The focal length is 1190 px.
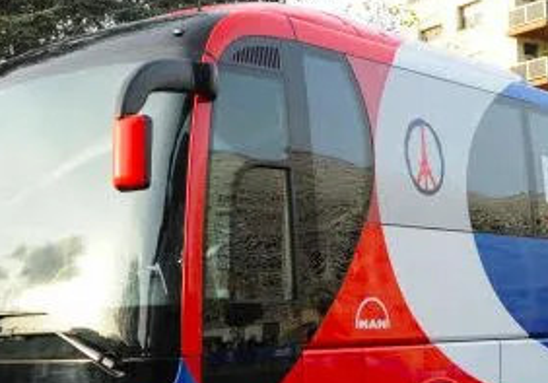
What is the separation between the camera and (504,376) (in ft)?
28.8

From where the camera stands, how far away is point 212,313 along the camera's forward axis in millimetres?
6402

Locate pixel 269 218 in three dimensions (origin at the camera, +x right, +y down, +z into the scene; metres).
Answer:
(-0.03, 0.16, 6.83)

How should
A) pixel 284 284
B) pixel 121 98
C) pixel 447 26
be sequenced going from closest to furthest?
pixel 121 98
pixel 284 284
pixel 447 26

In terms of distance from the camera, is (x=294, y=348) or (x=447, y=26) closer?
(x=294, y=348)

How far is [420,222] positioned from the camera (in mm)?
8052

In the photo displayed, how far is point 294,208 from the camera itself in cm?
700

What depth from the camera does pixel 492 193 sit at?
28.8 feet

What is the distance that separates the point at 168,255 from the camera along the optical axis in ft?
20.6

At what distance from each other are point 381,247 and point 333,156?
2.40 feet

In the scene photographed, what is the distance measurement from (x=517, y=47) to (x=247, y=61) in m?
56.5

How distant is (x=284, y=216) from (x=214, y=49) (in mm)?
1048

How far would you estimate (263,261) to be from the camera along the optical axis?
6.76m

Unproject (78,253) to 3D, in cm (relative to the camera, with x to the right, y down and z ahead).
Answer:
(-105, 33, 645)

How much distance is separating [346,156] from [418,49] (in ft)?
4.81

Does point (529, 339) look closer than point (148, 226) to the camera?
No

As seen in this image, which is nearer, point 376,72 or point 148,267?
point 148,267

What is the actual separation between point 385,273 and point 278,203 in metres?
1.14

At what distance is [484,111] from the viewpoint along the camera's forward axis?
29.4 feet

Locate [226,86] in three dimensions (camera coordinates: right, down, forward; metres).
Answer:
(-0.27, -0.60, 6.79)

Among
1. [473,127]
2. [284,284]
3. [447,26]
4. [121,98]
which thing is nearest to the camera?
[121,98]

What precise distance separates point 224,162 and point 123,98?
3.39 ft

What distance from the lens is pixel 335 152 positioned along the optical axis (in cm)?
740
